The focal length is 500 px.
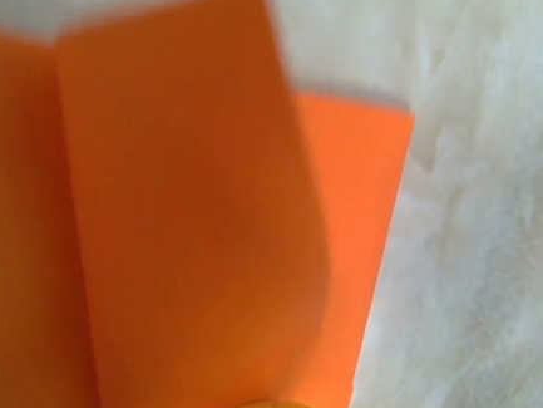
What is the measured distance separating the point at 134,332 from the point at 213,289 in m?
0.013

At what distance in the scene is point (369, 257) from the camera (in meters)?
0.098

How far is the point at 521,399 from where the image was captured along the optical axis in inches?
8.16

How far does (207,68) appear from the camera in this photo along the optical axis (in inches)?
2.48

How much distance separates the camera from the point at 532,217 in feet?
0.508

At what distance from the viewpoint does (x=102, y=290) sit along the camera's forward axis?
0.062 m

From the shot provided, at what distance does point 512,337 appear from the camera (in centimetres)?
17.5

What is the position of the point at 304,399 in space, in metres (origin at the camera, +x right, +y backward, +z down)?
(0.006, -0.095, 0.039)

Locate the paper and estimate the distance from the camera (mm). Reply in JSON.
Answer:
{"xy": [186, 212], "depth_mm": 66}

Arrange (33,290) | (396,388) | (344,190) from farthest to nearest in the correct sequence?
(396,388) > (344,190) > (33,290)

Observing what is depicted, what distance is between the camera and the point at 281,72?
0.233 ft

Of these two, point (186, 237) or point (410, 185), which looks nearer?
point (186, 237)

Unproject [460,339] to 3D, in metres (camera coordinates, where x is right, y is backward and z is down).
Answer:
(0.056, -0.143, 0.040)

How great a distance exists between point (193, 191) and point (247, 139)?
1.1 centimetres

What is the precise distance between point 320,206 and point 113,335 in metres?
0.039

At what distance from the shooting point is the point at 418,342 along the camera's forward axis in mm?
124

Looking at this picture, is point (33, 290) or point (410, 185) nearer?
point (33, 290)
